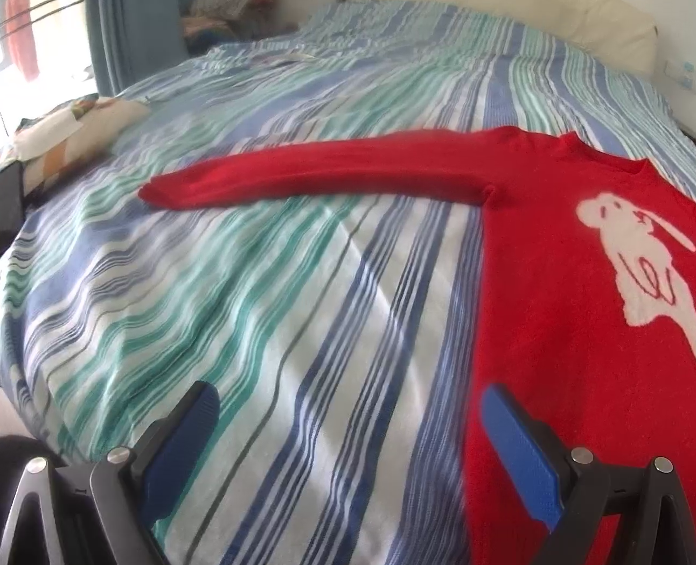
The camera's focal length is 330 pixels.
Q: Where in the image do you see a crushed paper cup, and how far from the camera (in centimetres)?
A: I can't see the crushed paper cup here.
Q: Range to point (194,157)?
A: 32.7 cm.
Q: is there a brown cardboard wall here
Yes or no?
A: No.
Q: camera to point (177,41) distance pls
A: Close to 125.2 cm.
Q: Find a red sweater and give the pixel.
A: (594,312)
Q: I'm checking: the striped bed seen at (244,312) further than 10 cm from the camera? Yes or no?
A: Yes.
